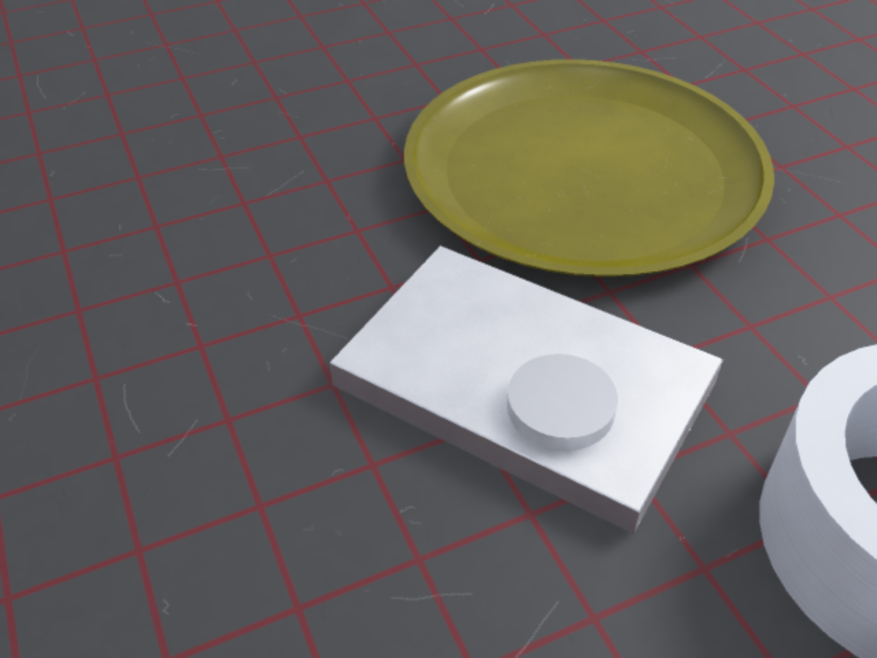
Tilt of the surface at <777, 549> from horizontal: 90°
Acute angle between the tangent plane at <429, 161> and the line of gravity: 62°
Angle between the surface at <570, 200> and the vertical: 90°
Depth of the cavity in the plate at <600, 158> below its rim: 0.4 inches
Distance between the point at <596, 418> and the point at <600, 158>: 7.6 inches
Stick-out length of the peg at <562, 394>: 0.3 inches
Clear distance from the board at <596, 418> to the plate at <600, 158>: 0.3 inches
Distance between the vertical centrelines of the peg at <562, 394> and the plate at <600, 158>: 6.7 inches
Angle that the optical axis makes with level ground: 46°
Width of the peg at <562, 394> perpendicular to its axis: 1.6 inches
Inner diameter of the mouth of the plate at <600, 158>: 7.0 inches
